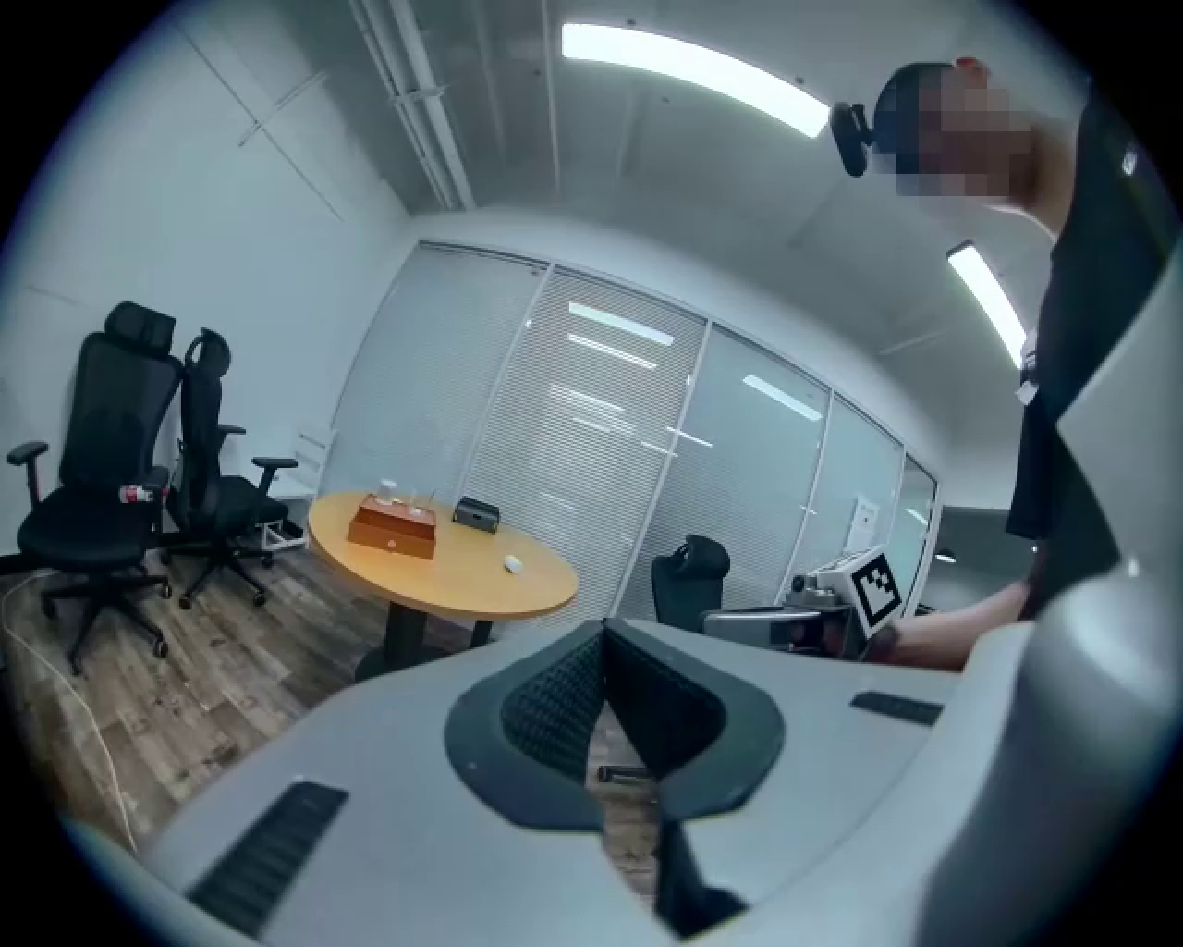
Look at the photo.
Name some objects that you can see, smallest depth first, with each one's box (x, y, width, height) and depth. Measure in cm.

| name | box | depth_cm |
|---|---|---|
| brown wooden box | [348, 494, 88, 65] | 74.8 |
| black office chair | [651, 535, 79, 98] | 102.8 |
| black box | [453, 496, 46, 37] | 118.7 |

